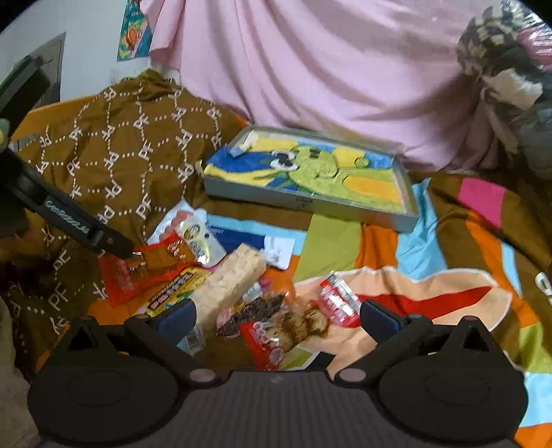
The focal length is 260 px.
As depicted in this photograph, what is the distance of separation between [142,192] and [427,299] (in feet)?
1.396

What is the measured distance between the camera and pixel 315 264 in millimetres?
335

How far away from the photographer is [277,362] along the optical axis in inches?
9.09

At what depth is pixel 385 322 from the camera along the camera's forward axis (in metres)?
0.099

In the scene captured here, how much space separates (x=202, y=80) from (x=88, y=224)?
56.9 centimetres

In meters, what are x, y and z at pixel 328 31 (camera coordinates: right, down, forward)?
(0.116, -0.483, 0.438)

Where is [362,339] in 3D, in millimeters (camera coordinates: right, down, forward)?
(95, 112, 260)

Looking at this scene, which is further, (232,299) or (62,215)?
(232,299)

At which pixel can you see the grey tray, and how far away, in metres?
(307,203), 0.371 metres

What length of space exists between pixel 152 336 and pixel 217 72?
639mm

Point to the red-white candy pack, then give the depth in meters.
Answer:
(336,300), 0.295 meters

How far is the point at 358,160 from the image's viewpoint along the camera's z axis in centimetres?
52.0

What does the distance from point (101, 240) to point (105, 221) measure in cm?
22.4

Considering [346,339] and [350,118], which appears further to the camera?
[350,118]

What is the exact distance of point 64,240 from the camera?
268 millimetres

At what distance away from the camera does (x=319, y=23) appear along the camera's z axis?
43.1cm

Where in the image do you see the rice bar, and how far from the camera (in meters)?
[229, 283], 0.265 meters

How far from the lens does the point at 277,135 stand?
1.821 feet

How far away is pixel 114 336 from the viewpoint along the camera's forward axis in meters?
0.073

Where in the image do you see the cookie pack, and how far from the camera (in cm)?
(272, 327), 25.1 cm

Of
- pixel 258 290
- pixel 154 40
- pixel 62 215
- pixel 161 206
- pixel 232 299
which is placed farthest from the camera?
pixel 154 40
